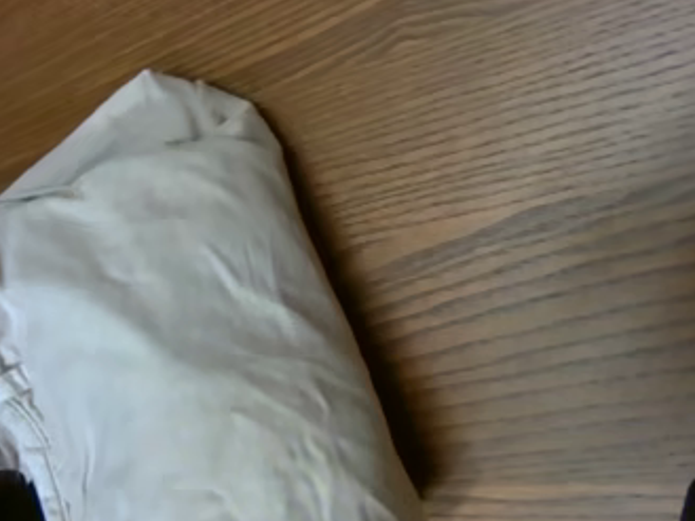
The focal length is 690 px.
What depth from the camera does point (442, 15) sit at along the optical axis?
286 millimetres

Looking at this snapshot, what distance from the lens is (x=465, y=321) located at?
0.991ft

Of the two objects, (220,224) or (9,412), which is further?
(9,412)

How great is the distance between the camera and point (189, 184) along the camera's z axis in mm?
313

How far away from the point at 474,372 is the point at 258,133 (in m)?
0.146

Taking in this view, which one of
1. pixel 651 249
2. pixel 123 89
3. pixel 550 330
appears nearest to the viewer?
pixel 651 249

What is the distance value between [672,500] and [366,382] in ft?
0.437

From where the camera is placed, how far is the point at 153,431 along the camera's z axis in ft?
1.032

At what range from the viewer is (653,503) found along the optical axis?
278 millimetres

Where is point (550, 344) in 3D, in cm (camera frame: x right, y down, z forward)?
(8.6, 3.6, 28.7)

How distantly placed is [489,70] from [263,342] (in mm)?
149

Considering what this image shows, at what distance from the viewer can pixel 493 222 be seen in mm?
290

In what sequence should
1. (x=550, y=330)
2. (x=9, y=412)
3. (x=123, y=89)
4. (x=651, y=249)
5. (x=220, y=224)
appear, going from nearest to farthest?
(x=651, y=249)
(x=550, y=330)
(x=220, y=224)
(x=123, y=89)
(x=9, y=412)

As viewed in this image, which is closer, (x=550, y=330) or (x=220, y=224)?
(x=550, y=330)

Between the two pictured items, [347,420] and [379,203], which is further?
[379,203]

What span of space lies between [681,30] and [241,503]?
0.257 metres

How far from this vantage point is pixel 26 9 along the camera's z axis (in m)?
0.392

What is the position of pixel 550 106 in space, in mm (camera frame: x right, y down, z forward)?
(81, -62, 272)

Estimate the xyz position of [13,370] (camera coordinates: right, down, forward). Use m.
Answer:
(-0.176, 0.058, 0.363)

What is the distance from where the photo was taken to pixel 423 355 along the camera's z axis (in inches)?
12.35

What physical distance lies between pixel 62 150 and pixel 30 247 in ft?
0.178

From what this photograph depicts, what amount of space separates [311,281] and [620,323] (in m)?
0.129

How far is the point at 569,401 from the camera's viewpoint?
0.942 ft
